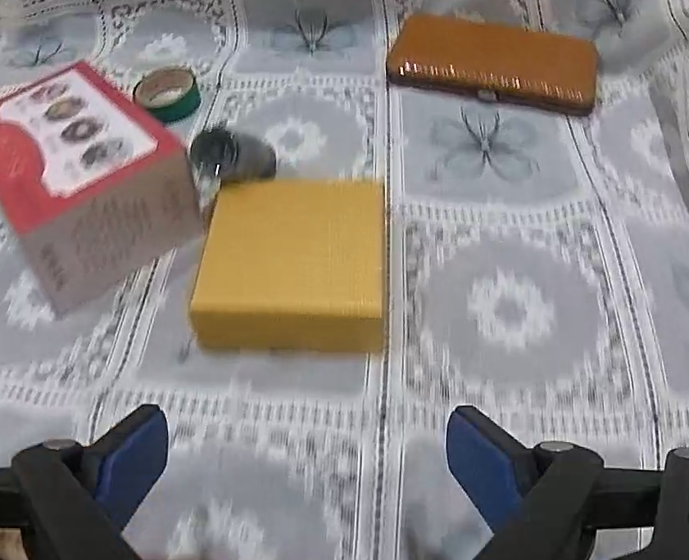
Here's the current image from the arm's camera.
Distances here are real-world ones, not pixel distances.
Measured point to point, the spot at pixel [392, 137] and the spot at pixel [602, 406] are 21.8 centimeters apart.
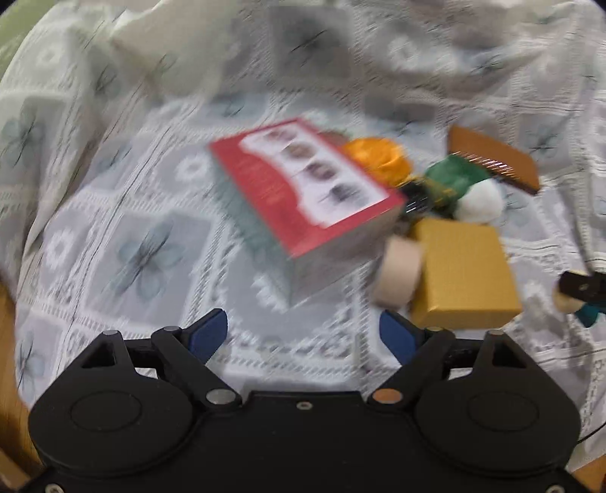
Measured point to point, the spot at pixel [324, 284] and the spot at pixel [320, 234] are 5.7 centimeters apart.
